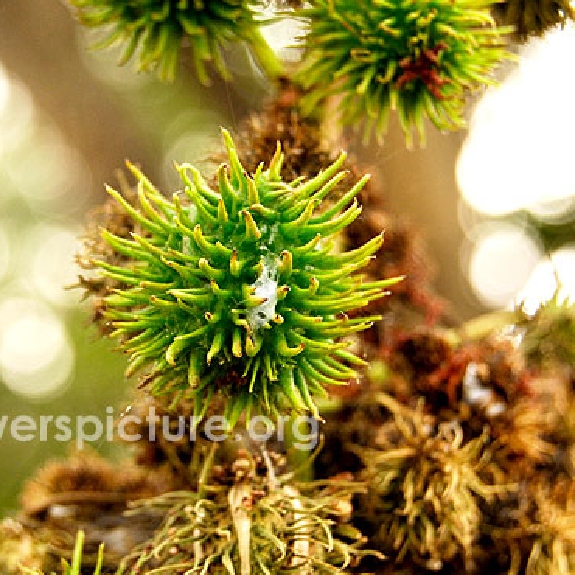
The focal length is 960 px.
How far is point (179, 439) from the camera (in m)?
0.12
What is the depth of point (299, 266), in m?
0.09
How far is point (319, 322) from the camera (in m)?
0.09
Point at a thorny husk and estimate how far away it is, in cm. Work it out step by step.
Location: (241, 288)
Edges: (101, 303), (400, 278)
Size in the image = √((400 − 101)² + (303 − 278)²) = 300 px
Actual size ≈ 2.9 cm
Distance = focal length × actual size / size in the image = 960 × 2.9 / 300 = 9.3 cm
